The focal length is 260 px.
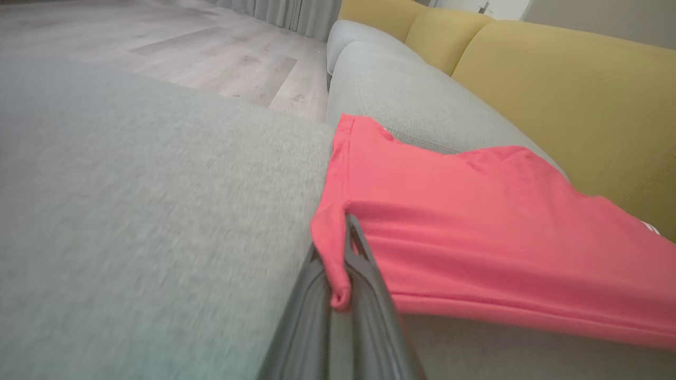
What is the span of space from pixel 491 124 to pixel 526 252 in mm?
568

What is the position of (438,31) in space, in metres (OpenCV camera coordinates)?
(0.662, -1.128, 1.675)

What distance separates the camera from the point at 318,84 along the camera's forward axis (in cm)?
169.4

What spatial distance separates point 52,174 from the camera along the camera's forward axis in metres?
0.124

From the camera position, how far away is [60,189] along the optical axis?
119 mm

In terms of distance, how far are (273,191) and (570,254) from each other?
0.683 ft

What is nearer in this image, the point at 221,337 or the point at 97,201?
the point at 221,337

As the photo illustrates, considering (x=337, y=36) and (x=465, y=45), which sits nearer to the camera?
(x=465, y=45)

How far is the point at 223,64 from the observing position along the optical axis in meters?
1.437

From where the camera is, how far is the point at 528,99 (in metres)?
0.864

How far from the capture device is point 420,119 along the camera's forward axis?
1.698 feet

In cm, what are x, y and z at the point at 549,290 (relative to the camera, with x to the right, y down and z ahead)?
(12.1, 5.1, 14.4)

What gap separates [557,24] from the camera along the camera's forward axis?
1.193 meters

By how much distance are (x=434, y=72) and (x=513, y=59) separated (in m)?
0.298

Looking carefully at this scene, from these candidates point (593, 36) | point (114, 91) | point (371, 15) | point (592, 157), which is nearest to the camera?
point (114, 91)

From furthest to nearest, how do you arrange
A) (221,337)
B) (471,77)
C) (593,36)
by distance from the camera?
(471,77), (593,36), (221,337)

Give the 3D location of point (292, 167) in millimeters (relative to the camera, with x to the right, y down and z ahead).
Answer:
(-33, -26, 190)

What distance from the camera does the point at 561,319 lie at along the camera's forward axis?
0.123 metres

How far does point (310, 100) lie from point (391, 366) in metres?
1.497

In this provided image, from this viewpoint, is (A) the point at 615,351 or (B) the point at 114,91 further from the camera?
(B) the point at 114,91

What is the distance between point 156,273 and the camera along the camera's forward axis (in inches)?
4.07

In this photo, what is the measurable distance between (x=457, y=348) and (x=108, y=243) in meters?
0.160

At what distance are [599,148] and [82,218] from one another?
92.3cm
